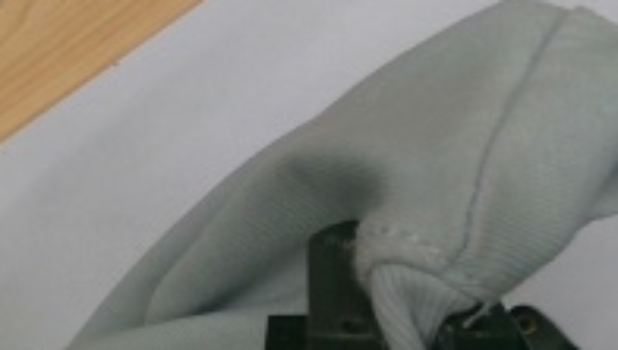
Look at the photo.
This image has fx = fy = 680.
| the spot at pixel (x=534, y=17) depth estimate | 10 cm |
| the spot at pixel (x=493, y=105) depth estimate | 10 cm |
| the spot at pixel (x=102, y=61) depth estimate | 41 cm |
